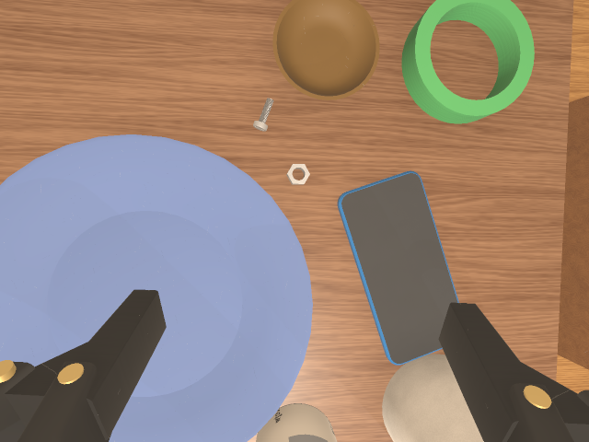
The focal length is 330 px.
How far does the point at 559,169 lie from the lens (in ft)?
0.967

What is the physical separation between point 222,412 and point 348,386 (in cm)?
10.6

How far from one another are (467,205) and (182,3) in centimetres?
28.8

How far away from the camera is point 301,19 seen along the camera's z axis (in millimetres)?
259

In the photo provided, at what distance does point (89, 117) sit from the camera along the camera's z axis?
0.252m

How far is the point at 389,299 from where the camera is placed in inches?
10.76

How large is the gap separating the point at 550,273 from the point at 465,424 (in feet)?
0.580

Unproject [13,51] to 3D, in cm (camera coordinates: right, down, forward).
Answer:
(-21.1, -12.7, 24.5)

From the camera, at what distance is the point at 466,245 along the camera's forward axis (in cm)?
28.8

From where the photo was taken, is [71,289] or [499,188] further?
[499,188]

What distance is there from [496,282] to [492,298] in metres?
0.015

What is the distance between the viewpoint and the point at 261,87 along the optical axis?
0.265 m

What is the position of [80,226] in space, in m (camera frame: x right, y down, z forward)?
(-0.163, 0.004, 0.248)

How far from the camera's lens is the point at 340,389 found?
28.0cm

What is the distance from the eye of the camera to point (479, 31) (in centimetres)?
28.3

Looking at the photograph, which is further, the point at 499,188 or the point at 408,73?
the point at 499,188

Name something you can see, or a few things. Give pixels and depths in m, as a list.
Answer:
- mug [427,404]: 0.234 m
- plate [172,245]: 0.257 m
- phone [399,263]: 0.273 m
- bowl [326,47]: 0.265 m
- bolt [263,116]: 0.258 m
- nut [303,169]: 0.263 m
